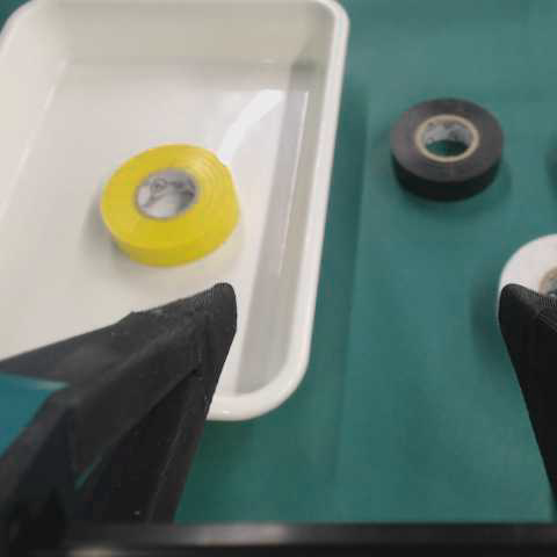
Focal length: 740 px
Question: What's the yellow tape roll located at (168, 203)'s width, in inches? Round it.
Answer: 3 in, roughly.

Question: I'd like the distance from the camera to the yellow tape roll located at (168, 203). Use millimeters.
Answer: That's 434 mm.

